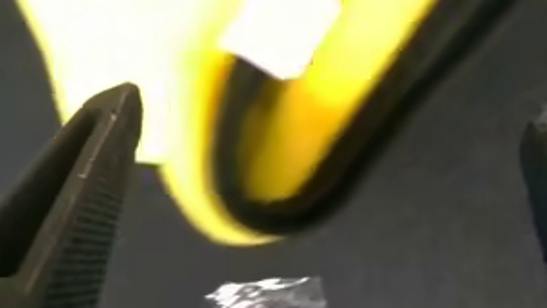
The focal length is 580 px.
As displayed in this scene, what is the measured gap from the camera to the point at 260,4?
0.211m

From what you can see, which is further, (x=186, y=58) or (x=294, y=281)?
(x=294, y=281)

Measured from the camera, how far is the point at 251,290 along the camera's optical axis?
0.279 m

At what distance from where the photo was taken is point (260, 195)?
9.98 inches

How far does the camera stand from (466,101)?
24.1 cm

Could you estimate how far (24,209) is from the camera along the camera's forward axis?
0.093 m

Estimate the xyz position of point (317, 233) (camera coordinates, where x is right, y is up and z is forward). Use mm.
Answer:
(20, -36, 267)

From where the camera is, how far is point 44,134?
233 mm

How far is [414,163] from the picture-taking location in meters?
0.253

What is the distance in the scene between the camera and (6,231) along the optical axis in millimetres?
89

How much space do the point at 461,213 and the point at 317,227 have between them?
0.220ft

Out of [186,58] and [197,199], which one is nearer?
[186,58]

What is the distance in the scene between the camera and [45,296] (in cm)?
8.2

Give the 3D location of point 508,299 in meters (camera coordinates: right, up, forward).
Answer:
(0.120, -0.075, 0.295)

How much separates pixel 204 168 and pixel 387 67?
0.280 ft

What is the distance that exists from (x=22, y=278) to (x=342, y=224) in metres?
0.197

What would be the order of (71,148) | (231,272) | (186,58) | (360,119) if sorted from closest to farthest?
(71,148)
(186,58)
(360,119)
(231,272)

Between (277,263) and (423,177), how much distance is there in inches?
3.08

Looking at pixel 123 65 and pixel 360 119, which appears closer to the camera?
pixel 123 65

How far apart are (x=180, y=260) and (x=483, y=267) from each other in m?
0.147

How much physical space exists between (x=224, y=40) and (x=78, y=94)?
0.196 feet

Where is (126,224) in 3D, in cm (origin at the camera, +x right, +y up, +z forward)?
(-6.5, -3.1, 25.7)

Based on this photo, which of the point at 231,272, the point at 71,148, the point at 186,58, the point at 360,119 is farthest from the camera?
the point at 231,272
